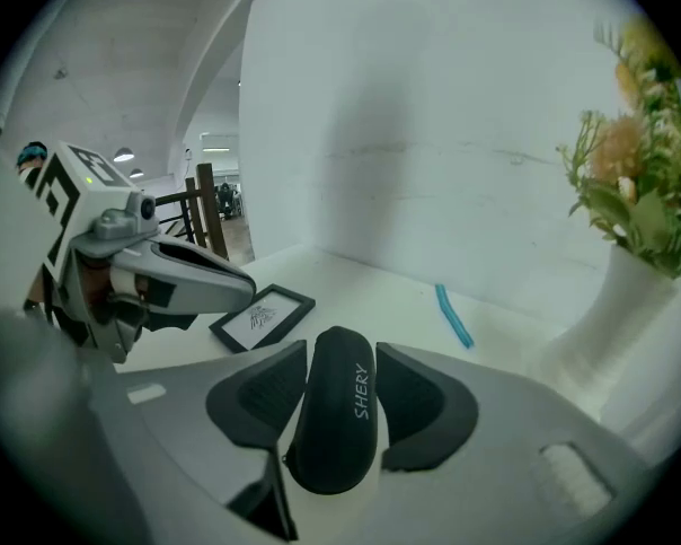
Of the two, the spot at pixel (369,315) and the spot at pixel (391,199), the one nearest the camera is the spot at pixel (369,315).
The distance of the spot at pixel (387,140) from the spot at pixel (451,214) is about 19.4 cm.
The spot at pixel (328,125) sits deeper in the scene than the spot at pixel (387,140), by 5.4 cm.
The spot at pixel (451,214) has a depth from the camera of 27.1 cm.
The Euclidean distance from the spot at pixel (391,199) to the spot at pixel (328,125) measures 24.7 cm.
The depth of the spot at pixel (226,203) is 416.1 cm.
